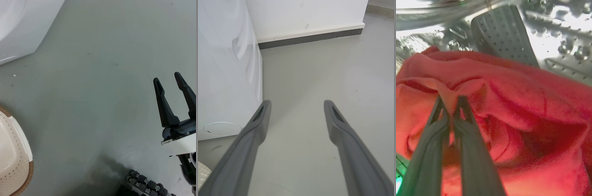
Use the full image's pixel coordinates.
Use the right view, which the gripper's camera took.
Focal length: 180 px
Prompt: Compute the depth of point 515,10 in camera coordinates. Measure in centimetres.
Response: 24.8 centimetres

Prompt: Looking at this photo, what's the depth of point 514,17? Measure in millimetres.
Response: 249 millimetres

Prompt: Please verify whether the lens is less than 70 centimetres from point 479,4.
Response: yes

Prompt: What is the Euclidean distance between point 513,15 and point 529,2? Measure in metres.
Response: 0.028 metres

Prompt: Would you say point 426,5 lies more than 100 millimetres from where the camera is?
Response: yes

